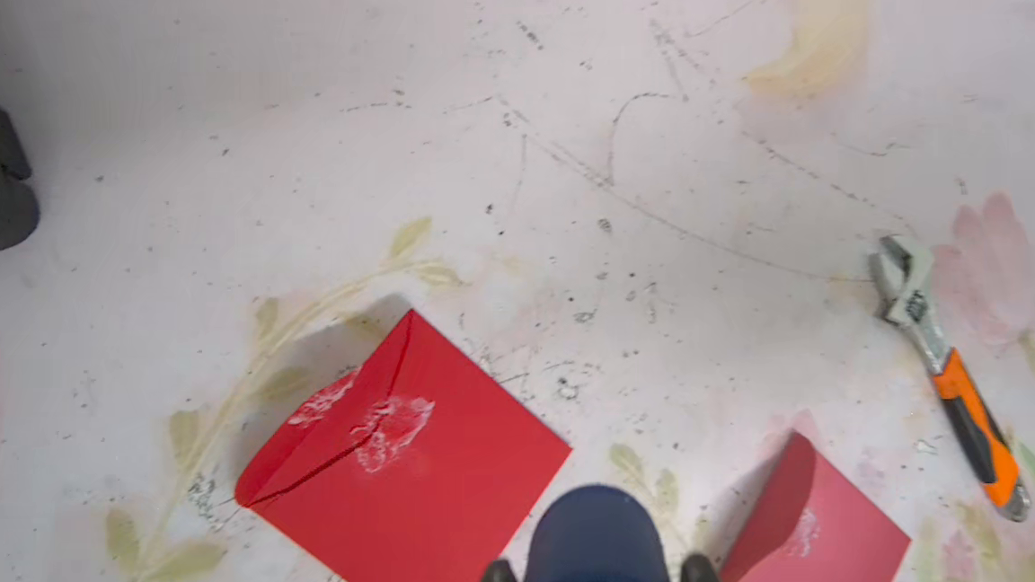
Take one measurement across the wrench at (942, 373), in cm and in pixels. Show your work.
True size ≈ 19.4 cm
Opposite edges: (886, 236), (1000, 514)
Size in the image = √((1000 - 886)² + (514 - 236)²) = 300 px
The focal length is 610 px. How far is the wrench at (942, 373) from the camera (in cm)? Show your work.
Depth = focal length × true size / size in the image = 610 × 19.4 / 300 = 39.4 cm
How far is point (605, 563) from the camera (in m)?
0.08
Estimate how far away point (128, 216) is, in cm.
27.3
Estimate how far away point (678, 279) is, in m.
0.36
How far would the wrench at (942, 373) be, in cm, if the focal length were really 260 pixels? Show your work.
Depth = focal length × true size / size in the image = 260 × 19.4 / 300 = 16.8 cm
